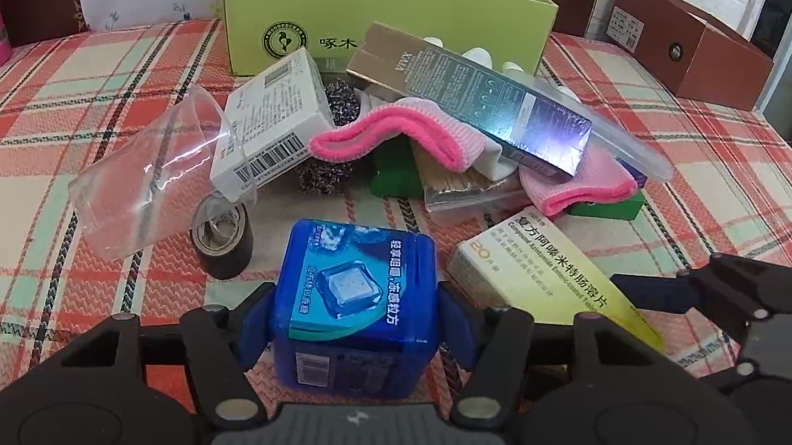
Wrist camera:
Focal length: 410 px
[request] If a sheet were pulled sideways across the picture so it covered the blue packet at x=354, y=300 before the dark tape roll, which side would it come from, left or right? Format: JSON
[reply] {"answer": "right"}
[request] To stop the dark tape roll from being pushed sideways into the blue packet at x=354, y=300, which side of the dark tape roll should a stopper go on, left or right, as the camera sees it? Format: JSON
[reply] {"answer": "right"}
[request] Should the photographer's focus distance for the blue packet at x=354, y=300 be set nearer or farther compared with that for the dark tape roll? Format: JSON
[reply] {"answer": "nearer"}
